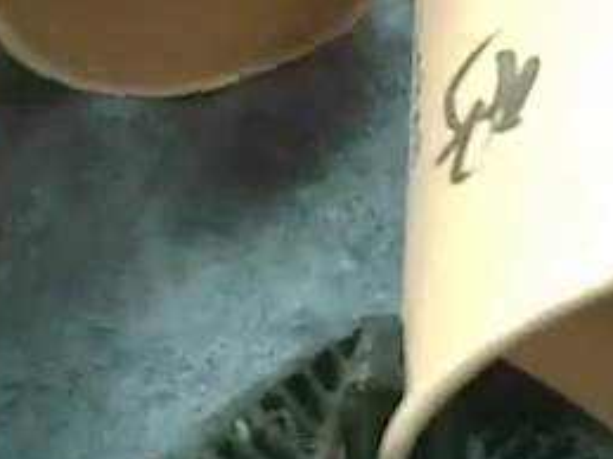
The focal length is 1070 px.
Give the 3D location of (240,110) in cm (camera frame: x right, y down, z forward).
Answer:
(-1.3, -2.3, 21.3)

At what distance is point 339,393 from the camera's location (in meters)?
0.116

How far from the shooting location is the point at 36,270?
0.214 m

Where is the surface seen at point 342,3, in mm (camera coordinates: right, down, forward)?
(7, -43, 205)

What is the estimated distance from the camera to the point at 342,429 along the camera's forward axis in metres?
0.112

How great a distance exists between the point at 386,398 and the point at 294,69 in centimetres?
10.9

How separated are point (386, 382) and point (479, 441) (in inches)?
0.63

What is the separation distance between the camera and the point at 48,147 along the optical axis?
0.715ft

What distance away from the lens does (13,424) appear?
0.686 ft

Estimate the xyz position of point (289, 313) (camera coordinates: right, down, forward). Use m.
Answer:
(-0.003, 0.016, 0.204)

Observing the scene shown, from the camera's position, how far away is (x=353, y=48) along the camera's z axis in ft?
0.697

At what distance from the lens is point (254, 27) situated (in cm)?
21.0

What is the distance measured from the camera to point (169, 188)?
21.2 centimetres

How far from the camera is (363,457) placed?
0.118 metres

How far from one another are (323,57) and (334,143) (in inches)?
0.70
